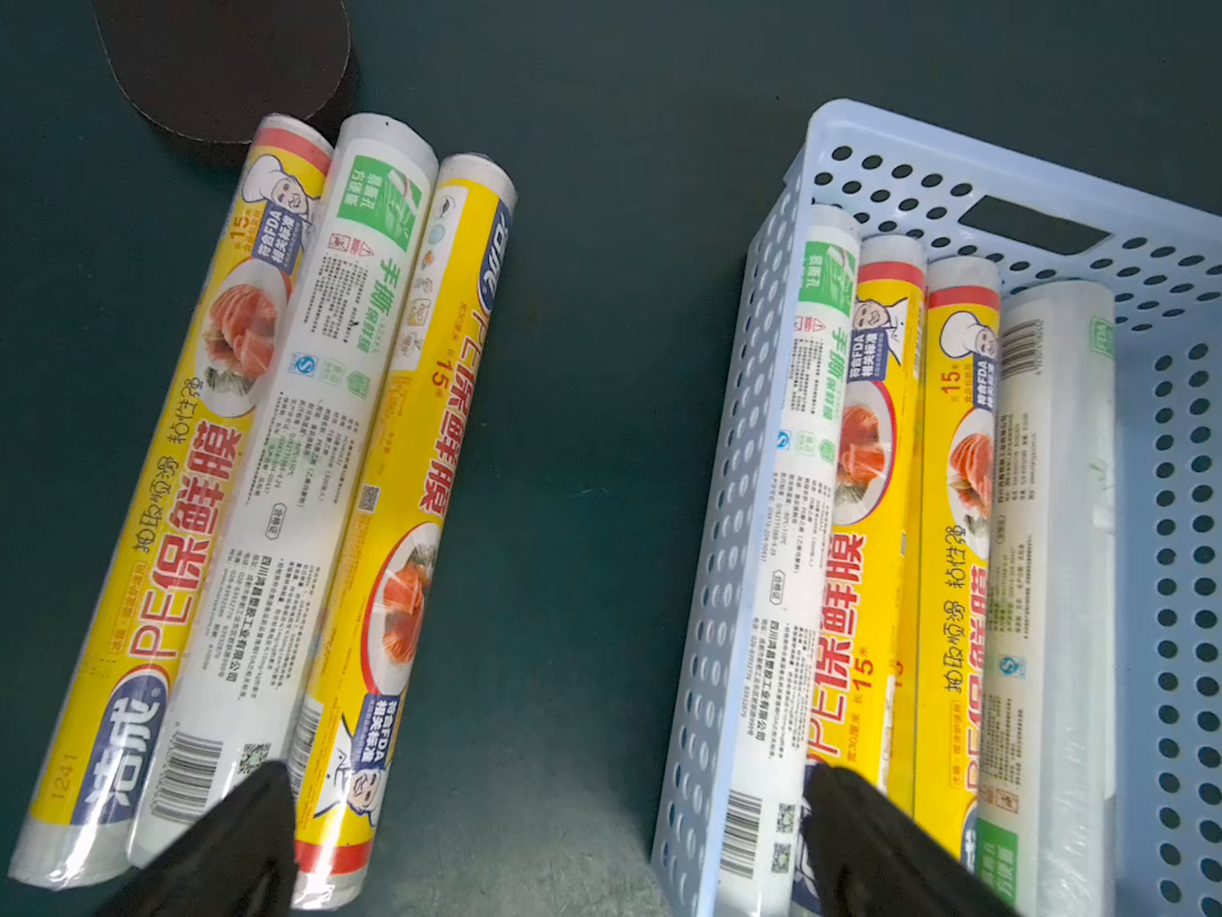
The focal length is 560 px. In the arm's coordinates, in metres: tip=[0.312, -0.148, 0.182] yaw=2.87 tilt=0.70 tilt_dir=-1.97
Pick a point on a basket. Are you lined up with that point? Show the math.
Basket: pixel (718, 517)
Spot straight below the gripper: (520, 685)
Offset right in the picture ≈ 0.088 m
Offset up in the picture ≈ 0.071 m
Picture right, in the arm's axes = (cos(yaw), sin(yaw)) = (cos(2.87), sin(2.87)) = (-0.963, 0.268)
Picture up, in the arm's axes = (-sin(yaw), cos(yaw)) = (-0.268, -0.963)
Move = offset right * picture right + offset up * picture up = 0.088 * (-0.963, 0.268) + 0.071 * (-0.268, -0.963) = (-0.104, -0.045) m
Target = tip + move = (0.312, -0.148) + (-0.104, -0.045) = (0.208, -0.193) m
Length of the move = sqrt((-0.104)^2 + (-0.045)^2) = 0.113 m
Lined up (within 0.02 m)? 0.113 >= 0.02, so no
